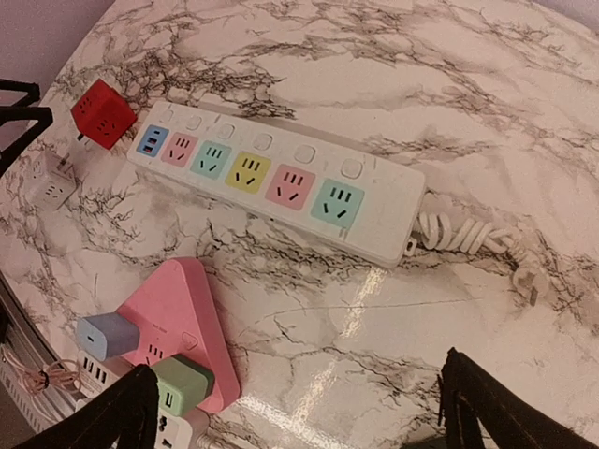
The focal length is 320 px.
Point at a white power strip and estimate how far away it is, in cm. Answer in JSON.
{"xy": [348, 196], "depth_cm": 24.9}
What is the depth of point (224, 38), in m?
0.377
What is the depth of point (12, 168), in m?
0.455
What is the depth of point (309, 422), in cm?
23.8
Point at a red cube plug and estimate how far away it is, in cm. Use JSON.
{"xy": [103, 116], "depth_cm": 33.4}
